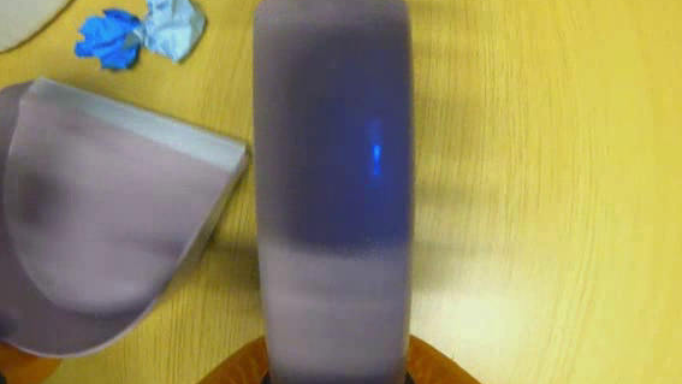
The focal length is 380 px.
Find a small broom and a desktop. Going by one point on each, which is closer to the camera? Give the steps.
Small broom: at (332, 198), depth ≈ 8.0 cm
Desktop: at (577, 164), depth ≈ 18.6 cm
Comparison: 8.0 < 18.6
Closer: small broom
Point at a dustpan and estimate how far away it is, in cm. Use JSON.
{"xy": [84, 222], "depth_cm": 20.8}
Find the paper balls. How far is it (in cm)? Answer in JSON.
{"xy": [113, 40], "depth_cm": 19.3}
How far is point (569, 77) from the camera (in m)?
0.192
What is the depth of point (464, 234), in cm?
18.9
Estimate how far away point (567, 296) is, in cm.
17.8
